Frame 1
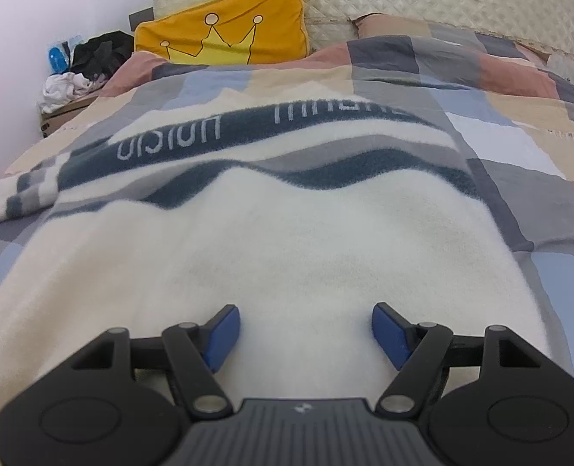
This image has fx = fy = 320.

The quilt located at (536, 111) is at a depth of 0.519 m.
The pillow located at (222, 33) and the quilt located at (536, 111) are 0.910 m apart.
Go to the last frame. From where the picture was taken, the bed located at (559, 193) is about 0.286 m away.
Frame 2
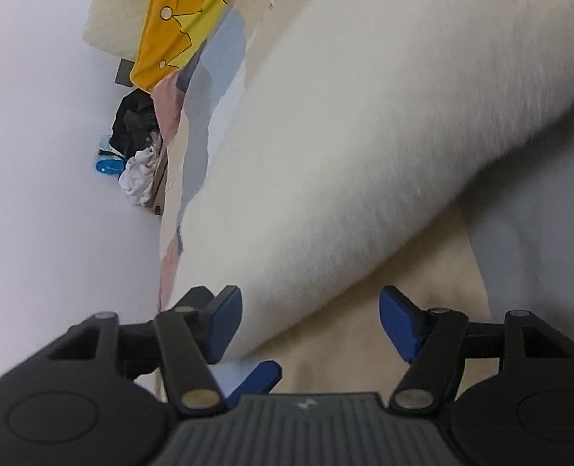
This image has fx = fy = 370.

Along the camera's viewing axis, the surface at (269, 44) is 0.503 m out.
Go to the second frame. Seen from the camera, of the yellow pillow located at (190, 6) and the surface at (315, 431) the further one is the yellow pillow located at (190, 6).
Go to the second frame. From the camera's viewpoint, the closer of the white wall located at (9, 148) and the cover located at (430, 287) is the cover.
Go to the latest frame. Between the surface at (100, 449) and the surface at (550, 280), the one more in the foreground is the surface at (100, 449).
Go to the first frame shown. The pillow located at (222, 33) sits 0.855 m from the camera.
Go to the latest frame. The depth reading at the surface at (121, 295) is 1.327 m.
